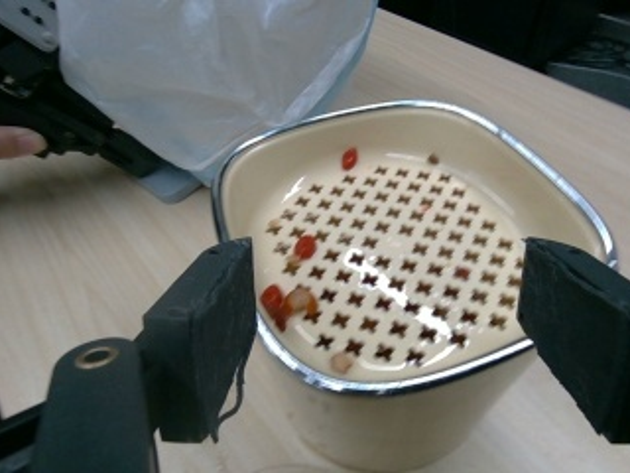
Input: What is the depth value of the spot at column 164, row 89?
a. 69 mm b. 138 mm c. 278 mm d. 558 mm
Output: c
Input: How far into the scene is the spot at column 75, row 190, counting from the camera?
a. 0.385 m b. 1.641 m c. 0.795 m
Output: a
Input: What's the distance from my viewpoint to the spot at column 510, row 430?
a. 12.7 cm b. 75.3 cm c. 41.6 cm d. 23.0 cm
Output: d
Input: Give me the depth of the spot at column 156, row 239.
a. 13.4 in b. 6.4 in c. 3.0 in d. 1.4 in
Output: a
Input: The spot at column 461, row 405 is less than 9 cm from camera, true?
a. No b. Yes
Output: a
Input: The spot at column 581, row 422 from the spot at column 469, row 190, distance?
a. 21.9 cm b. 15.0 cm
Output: b
